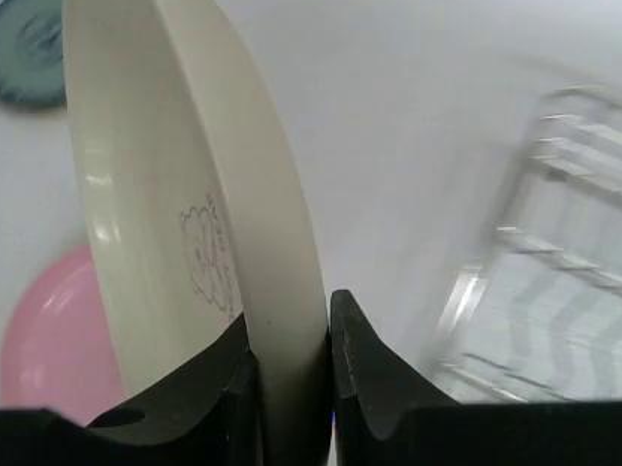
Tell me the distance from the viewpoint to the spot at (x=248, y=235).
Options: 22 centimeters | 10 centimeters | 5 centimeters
10 centimeters
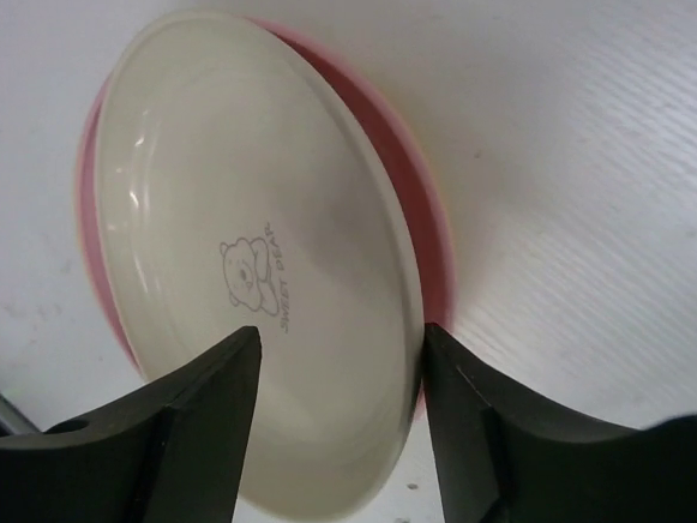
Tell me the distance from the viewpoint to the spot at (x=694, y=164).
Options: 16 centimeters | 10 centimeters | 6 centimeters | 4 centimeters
16 centimeters
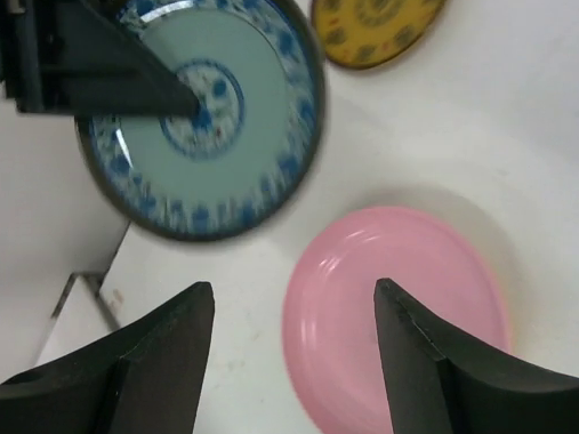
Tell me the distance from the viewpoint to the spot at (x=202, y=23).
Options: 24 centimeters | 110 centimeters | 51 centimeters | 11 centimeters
24 centimeters
